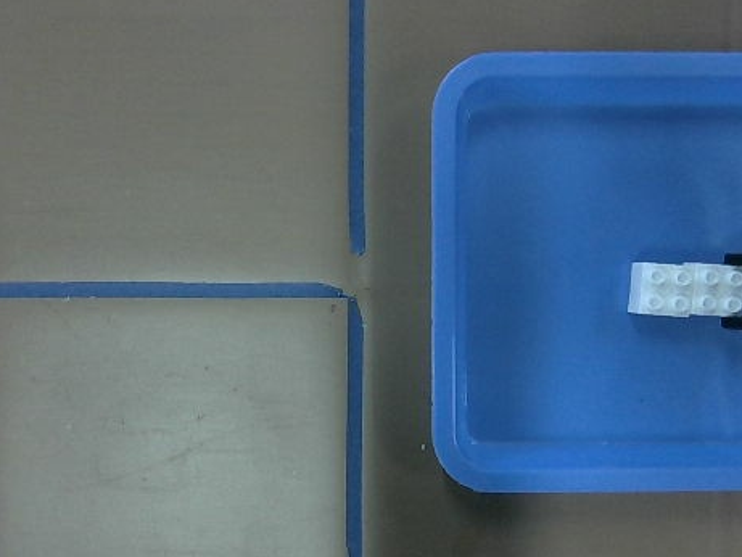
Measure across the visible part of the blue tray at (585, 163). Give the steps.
Actual size ≈ 26.3 cm
Opposite edges: (652, 53), (652, 490)
Size in pixels = 490 − 53 = 437 px
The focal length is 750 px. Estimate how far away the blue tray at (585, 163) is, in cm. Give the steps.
Distance from the camera = focal length × actual size / size in pixels = 750 × 26.3 / 437 = 45.1 cm
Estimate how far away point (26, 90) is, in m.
0.47
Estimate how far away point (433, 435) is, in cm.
45.3
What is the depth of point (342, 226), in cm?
47.9
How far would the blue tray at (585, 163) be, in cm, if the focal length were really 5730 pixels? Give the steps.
Distance from the camera = focal length × actual size / size in pixels = 5730 × 26.3 / 437 = 344.8 cm
